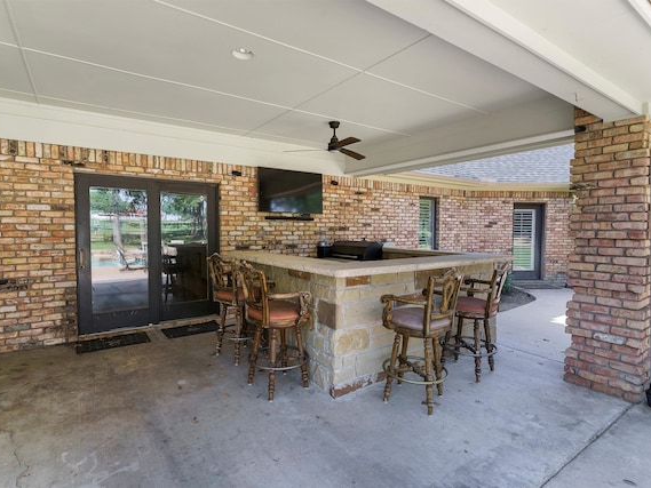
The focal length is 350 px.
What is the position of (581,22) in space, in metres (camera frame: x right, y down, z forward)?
(1.48, -1.28, 2.05)

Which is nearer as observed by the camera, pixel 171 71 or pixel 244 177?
pixel 171 71

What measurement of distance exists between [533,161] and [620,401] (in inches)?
336

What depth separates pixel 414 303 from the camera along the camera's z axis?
2.67 meters

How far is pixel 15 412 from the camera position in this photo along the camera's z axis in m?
2.63

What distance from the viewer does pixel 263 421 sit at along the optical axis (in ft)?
8.45

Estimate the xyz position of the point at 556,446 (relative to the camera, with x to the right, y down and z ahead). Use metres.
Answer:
(1.53, 1.34, 2.35)

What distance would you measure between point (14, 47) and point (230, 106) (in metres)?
1.91

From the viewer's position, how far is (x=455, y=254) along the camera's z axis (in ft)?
13.9

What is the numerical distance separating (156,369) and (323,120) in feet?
11.4

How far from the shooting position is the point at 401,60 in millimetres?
2934

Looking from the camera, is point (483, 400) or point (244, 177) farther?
point (244, 177)

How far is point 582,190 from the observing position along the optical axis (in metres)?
3.26

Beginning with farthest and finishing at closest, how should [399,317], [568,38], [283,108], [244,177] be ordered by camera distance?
[244,177], [283,108], [399,317], [568,38]

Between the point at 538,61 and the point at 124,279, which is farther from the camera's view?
the point at 124,279

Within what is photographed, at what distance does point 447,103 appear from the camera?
3.91 metres

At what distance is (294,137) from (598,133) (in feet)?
12.2

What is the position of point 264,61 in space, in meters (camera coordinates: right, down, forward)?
(-0.52, -1.56, 2.98)

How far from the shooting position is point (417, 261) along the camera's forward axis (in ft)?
10.9

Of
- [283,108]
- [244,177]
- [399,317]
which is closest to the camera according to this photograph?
[399,317]

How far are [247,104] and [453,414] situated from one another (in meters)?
3.69

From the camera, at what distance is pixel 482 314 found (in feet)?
10.8

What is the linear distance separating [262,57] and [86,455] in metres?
3.12
